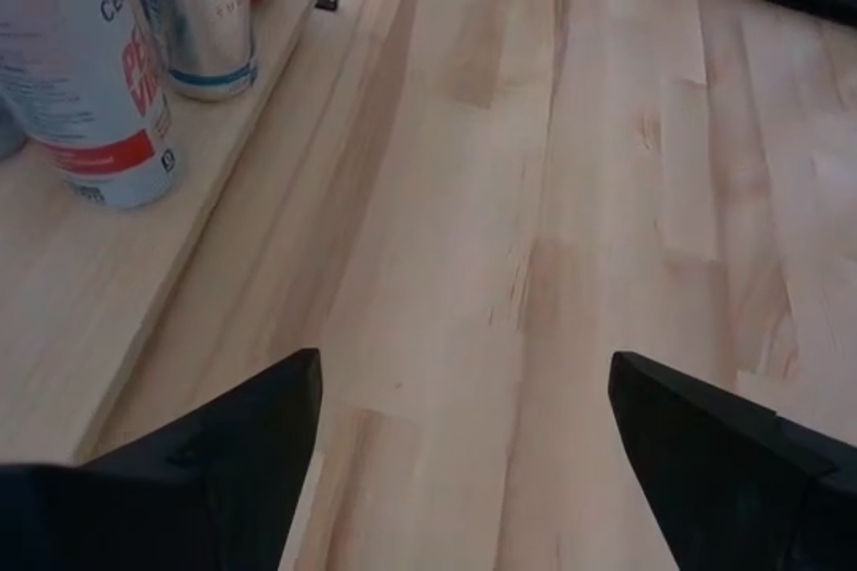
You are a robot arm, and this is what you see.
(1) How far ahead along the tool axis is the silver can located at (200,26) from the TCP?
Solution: 0.180m ahead.
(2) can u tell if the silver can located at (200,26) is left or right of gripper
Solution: For the silver can located at (200,26), it's left.
